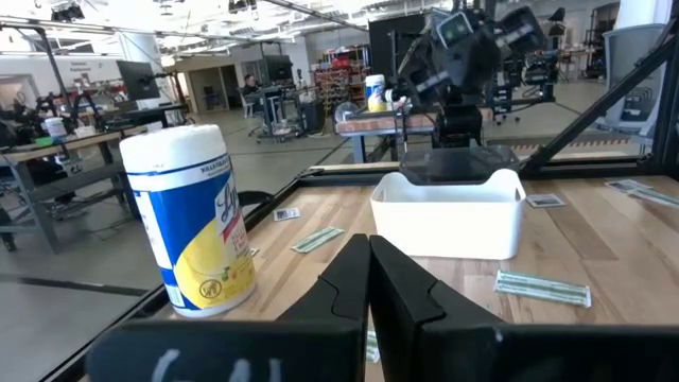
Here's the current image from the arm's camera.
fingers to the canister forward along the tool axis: 9.0 inches
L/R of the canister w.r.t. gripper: Left
